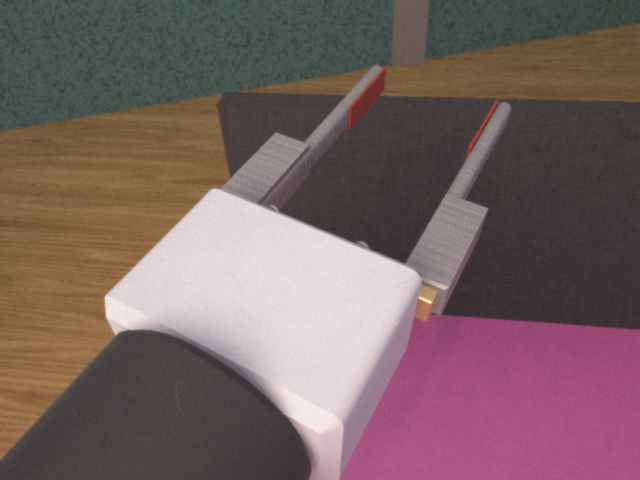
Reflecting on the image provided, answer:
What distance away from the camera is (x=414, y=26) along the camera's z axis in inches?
89.00

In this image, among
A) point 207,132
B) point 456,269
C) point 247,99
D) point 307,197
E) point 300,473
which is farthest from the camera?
point 207,132

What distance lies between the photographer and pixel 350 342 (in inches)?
5.87

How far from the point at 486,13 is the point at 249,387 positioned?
2.54m

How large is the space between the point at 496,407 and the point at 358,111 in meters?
0.28

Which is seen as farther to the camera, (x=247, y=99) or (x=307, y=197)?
(x=307, y=197)

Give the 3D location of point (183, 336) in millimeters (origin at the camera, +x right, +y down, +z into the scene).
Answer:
(-37, 26, 150)

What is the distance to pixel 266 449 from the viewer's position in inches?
5.18

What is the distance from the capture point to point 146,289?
161mm

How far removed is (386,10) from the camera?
222.2cm

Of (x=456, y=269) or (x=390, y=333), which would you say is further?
(x=456, y=269)

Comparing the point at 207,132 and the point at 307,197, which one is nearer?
the point at 307,197

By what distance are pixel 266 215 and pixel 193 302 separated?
39 mm

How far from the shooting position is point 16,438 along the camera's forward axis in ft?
3.67

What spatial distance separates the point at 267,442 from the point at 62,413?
48 mm

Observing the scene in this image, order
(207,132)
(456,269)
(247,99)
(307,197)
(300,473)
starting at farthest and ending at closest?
(207,132)
(307,197)
(247,99)
(456,269)
(300,473)

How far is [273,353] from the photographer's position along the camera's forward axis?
0.481 feet

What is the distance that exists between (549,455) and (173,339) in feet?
1.16

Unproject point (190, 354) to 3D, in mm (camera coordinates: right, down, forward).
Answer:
(-31, 28, 134)

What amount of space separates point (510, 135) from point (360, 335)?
0.894 feet

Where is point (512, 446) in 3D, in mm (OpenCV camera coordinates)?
(141, 151, 405)

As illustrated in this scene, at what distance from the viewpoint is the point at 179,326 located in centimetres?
15.2

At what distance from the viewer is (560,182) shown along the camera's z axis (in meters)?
0.39
